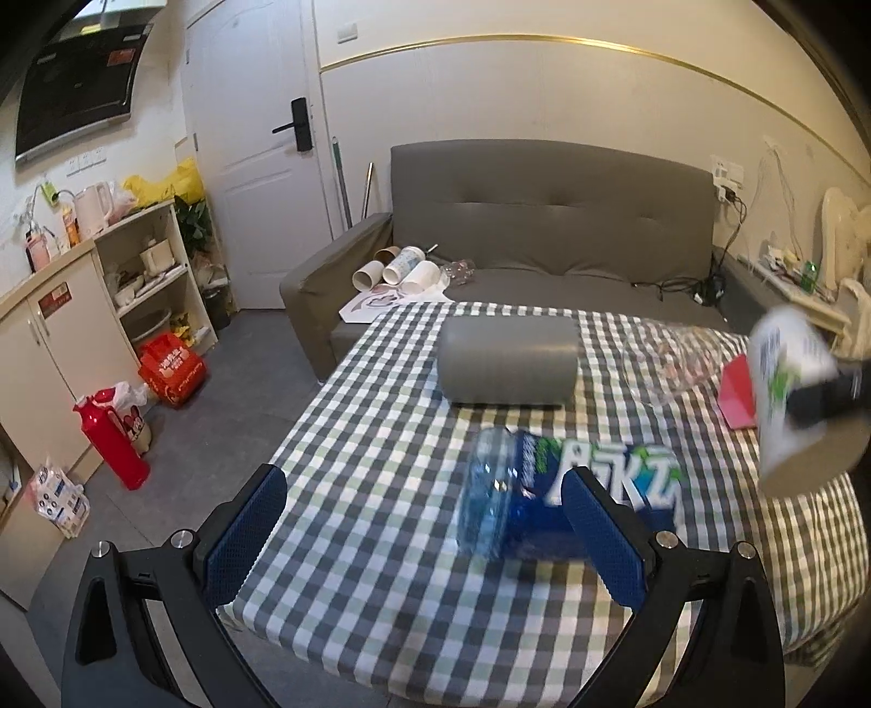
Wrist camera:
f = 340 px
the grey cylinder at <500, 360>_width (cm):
7
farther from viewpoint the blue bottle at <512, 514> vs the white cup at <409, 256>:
white cup
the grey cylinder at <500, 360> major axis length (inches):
4
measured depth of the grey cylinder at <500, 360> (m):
0.23
